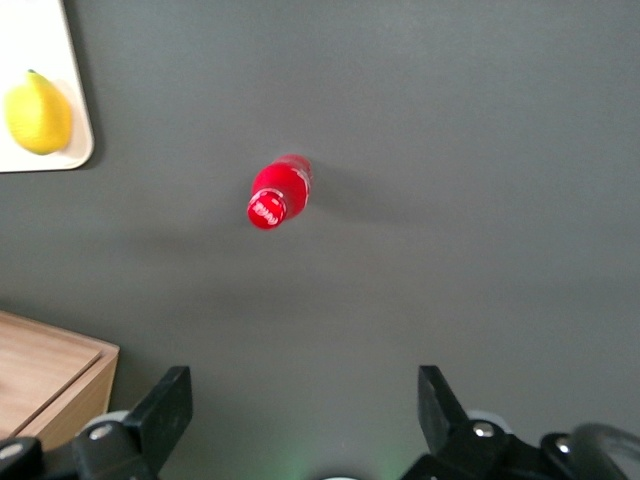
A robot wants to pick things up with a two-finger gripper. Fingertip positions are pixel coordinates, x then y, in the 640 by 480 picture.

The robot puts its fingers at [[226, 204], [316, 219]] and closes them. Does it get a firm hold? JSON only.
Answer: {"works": true}

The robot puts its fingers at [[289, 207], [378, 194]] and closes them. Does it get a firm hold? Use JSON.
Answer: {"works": false, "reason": "finger_hits_object"}

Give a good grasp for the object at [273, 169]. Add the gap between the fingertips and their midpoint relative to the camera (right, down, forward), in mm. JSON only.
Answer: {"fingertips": [[227, 182], [319, 214]], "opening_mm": 75, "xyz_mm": [-39, -33, 301]}

